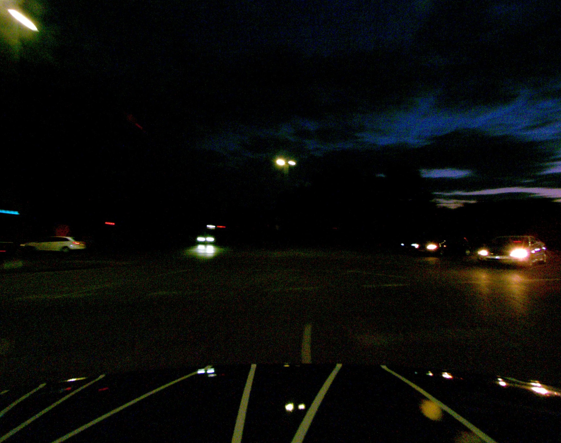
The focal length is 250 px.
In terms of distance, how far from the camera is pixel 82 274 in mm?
9556

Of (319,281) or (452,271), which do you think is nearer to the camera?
(319,281)

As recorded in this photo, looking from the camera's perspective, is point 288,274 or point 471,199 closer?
point 288,274

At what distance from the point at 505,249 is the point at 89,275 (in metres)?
19.0

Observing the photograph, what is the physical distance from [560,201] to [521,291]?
55.7m

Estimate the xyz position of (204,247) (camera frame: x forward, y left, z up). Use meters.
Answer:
(29.50, 9.38, -3.09)

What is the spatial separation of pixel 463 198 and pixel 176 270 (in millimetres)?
54121

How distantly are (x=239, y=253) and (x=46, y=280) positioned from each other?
1398 cm

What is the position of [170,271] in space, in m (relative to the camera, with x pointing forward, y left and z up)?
(10.76, 5.01, -2.25)

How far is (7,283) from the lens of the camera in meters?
7.53

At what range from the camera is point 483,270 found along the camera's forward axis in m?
12.6

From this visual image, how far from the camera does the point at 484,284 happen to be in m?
9.00

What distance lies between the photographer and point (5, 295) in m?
6.05

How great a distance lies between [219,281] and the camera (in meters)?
8.88

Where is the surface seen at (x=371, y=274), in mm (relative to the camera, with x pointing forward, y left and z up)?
(10914, -3691, -2208)

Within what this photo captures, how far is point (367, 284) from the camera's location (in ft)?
28.7

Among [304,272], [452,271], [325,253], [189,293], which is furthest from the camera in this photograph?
[325,253]

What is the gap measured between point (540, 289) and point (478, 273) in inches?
118

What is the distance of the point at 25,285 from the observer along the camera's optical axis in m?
7.35

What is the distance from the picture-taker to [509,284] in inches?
362

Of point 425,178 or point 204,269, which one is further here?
point 425,178

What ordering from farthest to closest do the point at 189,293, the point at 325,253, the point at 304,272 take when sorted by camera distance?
the point at 325,253 > the point at 304,272 > the point at 189,293

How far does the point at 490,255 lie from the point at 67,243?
90.6ft
